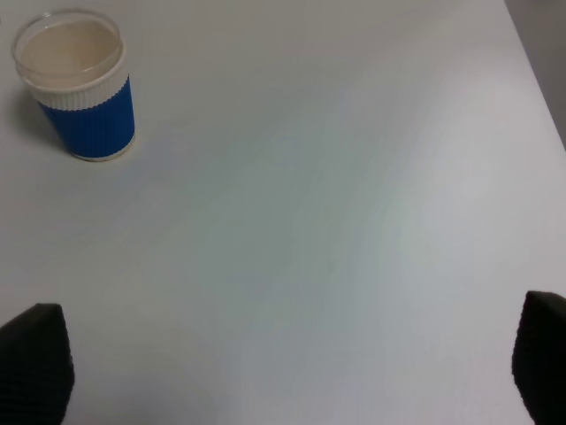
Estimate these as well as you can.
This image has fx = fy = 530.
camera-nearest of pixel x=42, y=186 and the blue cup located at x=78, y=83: blue cup located at x=78, y=83
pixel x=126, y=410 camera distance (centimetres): 32
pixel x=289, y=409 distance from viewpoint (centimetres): 32
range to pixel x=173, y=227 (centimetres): 40
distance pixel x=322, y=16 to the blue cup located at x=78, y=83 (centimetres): 29
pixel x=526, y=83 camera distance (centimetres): 52
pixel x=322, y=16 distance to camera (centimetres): 56
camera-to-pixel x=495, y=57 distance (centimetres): 54
